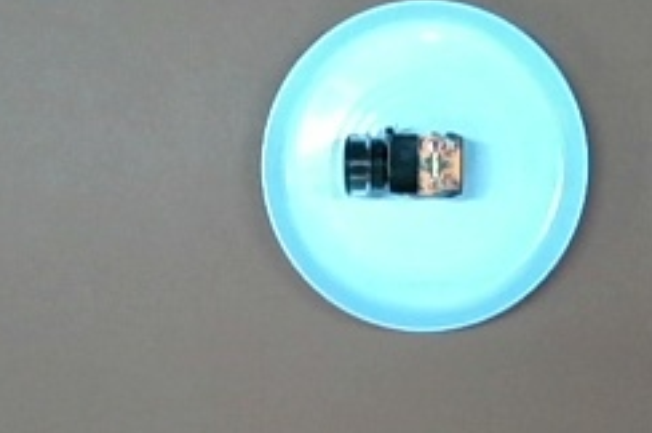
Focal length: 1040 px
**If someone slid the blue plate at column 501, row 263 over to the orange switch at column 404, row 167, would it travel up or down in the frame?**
up

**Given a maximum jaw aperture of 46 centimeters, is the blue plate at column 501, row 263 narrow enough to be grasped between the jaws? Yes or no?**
yes

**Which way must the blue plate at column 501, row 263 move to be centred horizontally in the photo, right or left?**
left

